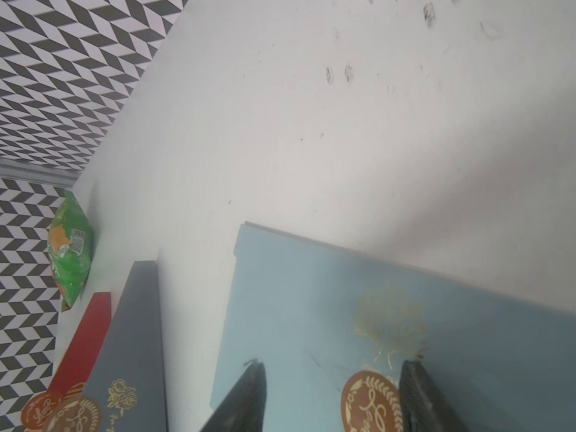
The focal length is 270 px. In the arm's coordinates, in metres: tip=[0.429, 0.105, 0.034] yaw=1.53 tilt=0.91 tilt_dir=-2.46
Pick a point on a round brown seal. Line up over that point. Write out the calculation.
Round brown seal: at (372, 408)
Spot straight below the gripper: (348, 362)
Error right in the image ≈ 0.011 m
Error up in the image ≈ -0.012 m
Image right, in the arm's axes = (cos(yaw), sin(yaw)) = (cos(1.53), sin(1.53)) = (0.041, 0.999)
Image up, in the arm's axes = (-sin(yaw), cos(yaw)) = (-0.999, 0.041)
Move = error right × image right + error up × image up = 0.011 × (0.041, 0.999) + (-0.012) × (-0.999, 0.041) = (0.012, 0.010) m
Target = tip + move = (0.429, 0.105) + (0.012, 0.010) = (0.441, 0.115) m
Length of the move = √(0.012² + 0.010²) = 0.016 m
Lined up before the move (within 0.02 m)? 0.016 < 0.02, so yes
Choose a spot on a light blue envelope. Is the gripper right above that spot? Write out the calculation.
Light blue envelope: at (330, 302)
Spot straight below the gripper: (348, 362)
Error right in the image ≈ -0.010 m
Error up in the image ≈ 0.021 m
Image right, in the arm's axes = (cos(yaw), sin(yaw)) = (cos(1.53), sin(1.53)) = (0.041, 0.999)
Image up, in the arm's axes = (-sin(yaw), cos(yaw)) = (-0.999, 0.041)
Move = error right × image right + error up × image up = -0.010 × (0.041, 0.999) + 0.021 × (-0.999, 0.041) = (-0.021, -0.009) m
Target = tip + move = (0.429, 0.105) + (-0.021, -0.009) = (0.408, 0.096) m
Length of the move = √((-0.021)² + (-0.009)²) = 0.023 m
Lined up (within 0.02 m)? 0.023 ≥ 0.02, so no
